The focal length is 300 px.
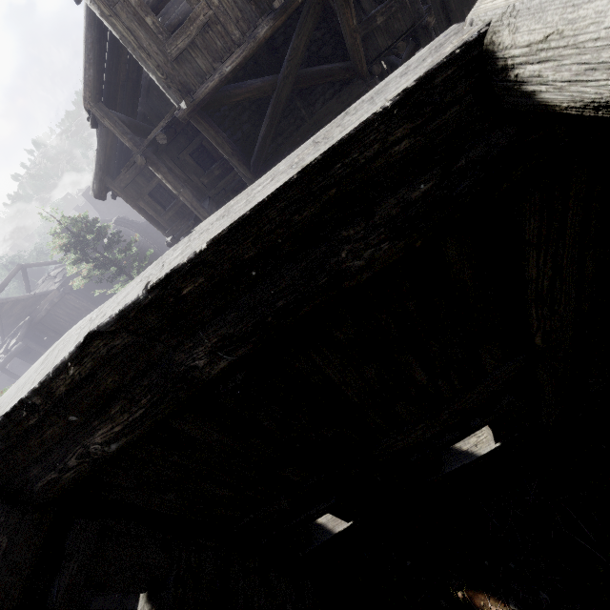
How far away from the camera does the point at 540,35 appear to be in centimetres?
104

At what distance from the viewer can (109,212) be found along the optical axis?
43.6m

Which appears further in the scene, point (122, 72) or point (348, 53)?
point (122, 72)

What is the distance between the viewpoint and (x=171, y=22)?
13.1m

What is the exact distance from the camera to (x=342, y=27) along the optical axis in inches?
318

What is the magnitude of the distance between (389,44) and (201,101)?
21.1ft

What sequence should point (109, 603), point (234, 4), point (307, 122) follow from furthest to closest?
point (307, 122) → point (234, 4) → point (109, 603)

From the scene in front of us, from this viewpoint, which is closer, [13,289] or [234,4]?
[234,4]

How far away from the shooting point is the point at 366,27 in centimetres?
910

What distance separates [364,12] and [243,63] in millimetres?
7519

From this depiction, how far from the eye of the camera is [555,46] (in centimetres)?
100

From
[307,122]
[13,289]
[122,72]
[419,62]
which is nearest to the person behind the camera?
[419,62]

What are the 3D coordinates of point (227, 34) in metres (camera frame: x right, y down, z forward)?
(-1.77, -6.15, 6.95)

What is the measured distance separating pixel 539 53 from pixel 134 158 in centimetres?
1110

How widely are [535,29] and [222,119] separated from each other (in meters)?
10.5

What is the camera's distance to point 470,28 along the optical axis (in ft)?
4.30

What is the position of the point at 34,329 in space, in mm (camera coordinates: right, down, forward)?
(-23893, 2149, 26969)

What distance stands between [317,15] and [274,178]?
861cm

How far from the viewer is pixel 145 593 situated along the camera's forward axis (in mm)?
3141

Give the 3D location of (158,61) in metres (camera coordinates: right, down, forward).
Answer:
(-3.35, -5.57, 6.98)

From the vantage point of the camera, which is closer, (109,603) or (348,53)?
(109,603)

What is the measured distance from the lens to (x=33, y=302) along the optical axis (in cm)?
2561

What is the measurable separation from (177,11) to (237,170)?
29.1 feet
